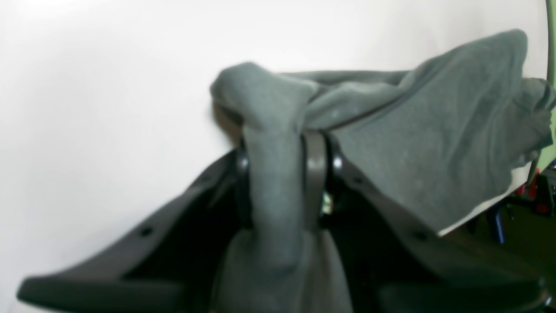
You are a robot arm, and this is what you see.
Along the camera's viewing axis, the point at <88, 288> is 0.04m out.
By my estimate, the point at <127, 263> is 0.05m from the camera.
The range offset of the point at <10, 115> beyond the point at <141, 258> is 0.03m.
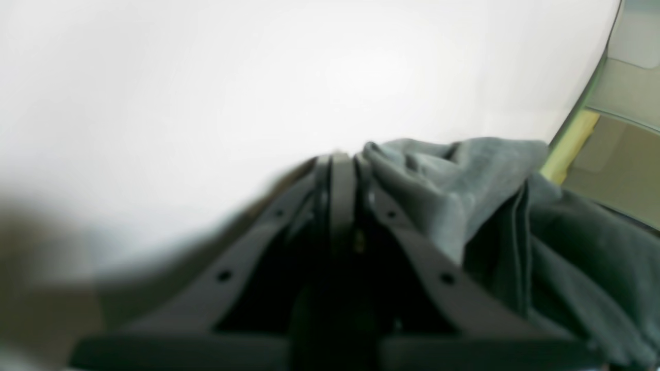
Along the camera's viewing axis, the point at <174, 342> is 0.04m out.
By my estimate, the point at <402, 347> is 0.04m from the camera.
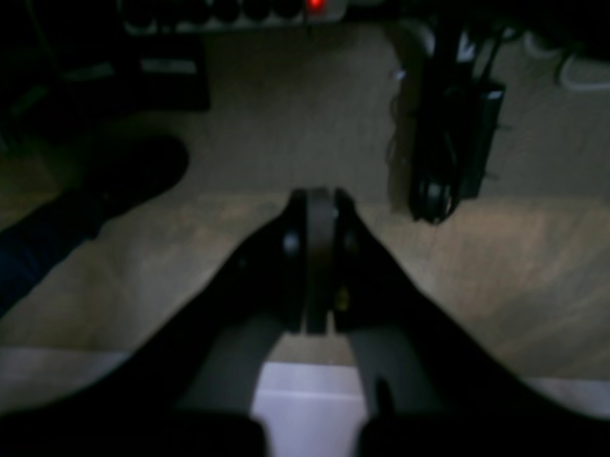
Along the camera's viewing axis, the point at <534, 127> is 0.65m out.
By my estimate, the point at <413, 87> is 0.63m from the camera.
